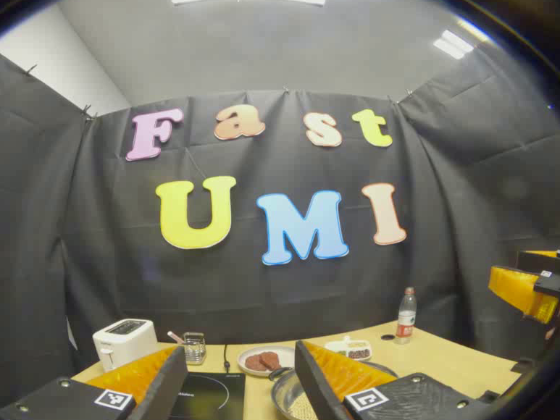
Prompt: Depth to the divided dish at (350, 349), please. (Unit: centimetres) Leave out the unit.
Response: 64.7

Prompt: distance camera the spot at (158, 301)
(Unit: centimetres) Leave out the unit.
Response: 81.2

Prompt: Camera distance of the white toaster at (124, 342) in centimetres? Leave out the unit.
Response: 42.6

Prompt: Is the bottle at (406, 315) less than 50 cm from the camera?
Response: No.

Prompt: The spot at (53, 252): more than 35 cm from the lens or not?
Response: Yes.

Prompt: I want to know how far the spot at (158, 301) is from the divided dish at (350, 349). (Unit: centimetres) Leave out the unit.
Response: 80.6

